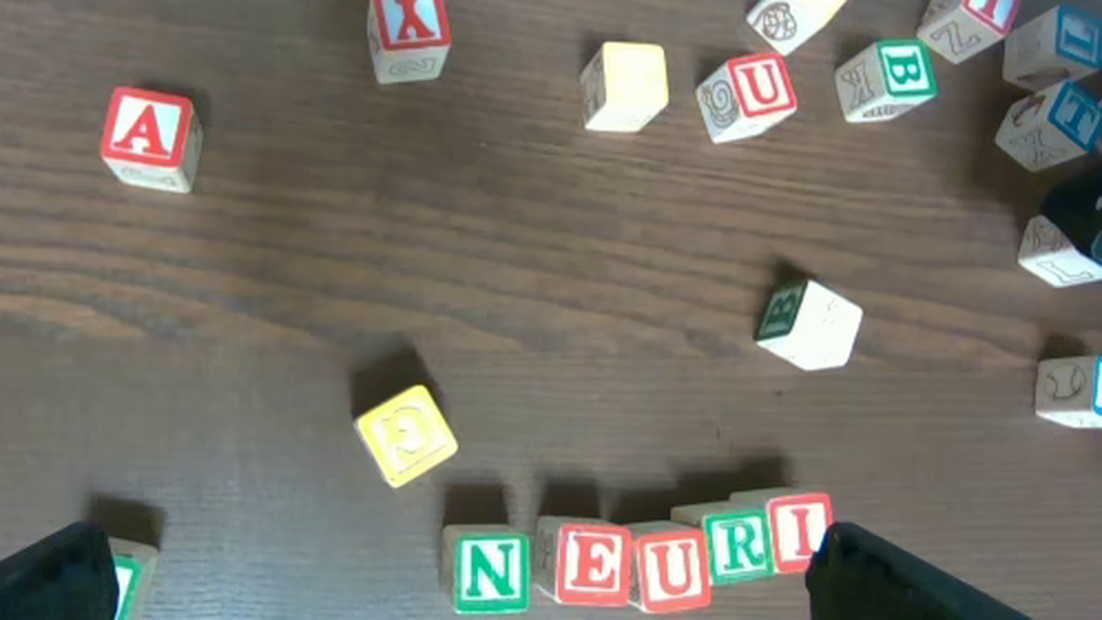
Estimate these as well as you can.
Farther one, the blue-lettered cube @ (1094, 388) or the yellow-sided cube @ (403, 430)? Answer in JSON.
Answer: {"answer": "blue-lettered cube"}
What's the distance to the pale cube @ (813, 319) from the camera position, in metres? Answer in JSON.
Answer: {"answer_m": 0.320}
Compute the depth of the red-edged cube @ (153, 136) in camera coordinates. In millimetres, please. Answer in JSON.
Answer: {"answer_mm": 277}
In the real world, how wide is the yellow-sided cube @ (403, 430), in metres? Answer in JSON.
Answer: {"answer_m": 0.030}
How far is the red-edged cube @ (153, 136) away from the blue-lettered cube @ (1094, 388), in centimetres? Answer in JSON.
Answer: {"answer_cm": 44.3}
